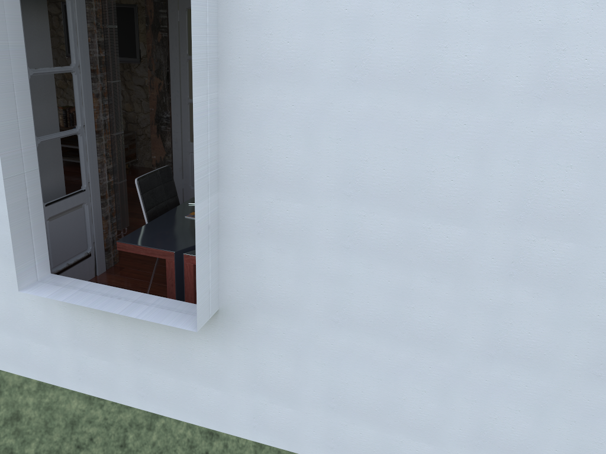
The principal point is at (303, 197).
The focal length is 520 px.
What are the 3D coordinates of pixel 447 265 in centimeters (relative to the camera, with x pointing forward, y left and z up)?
(203, -56, -26)

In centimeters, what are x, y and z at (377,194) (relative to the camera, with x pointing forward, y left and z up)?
(204, -29, 1)

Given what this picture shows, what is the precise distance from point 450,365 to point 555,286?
1.75ft

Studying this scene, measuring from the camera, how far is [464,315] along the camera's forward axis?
6.80 feet

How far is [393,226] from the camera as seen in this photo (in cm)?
205

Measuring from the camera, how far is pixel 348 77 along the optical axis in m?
1.94

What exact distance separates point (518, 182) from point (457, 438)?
3.79 feet

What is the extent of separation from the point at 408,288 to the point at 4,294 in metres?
2.17

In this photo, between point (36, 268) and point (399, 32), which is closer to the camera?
point (399, 32)

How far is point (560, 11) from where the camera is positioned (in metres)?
1.68

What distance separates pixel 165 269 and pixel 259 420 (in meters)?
2.04

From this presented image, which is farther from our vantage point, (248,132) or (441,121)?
(248,132)

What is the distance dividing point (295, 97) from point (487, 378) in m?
1.36

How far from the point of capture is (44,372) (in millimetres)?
2910

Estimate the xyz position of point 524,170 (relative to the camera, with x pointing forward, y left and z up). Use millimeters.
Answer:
(1850, -780, 96)

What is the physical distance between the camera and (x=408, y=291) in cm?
211

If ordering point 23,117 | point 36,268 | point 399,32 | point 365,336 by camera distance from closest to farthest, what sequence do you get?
point 399,32, point 365,336, point 23,117, point 36,268

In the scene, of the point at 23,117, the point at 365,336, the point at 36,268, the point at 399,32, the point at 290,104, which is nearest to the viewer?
the point at 399,32

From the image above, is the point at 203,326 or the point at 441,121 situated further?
the point at 203,326

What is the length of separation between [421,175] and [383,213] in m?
0.21

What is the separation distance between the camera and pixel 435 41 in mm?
1817

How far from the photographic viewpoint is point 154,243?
3.16 meters

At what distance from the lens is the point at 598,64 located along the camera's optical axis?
169 cm
